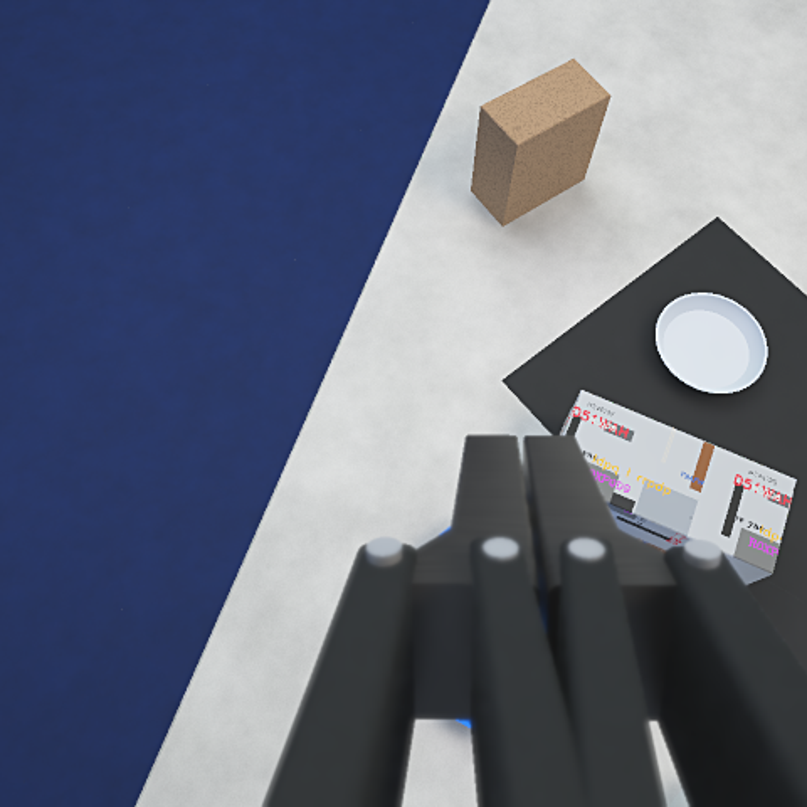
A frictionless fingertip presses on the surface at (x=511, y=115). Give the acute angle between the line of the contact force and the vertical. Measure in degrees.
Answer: 0 deg
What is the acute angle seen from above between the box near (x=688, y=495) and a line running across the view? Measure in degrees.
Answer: 25 deg
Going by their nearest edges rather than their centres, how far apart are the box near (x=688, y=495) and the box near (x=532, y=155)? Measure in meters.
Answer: 0.181m
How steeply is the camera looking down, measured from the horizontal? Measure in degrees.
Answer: 67 deg
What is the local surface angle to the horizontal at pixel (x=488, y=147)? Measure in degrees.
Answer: 90 deg
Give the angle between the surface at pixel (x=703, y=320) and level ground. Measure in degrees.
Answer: 1 deg
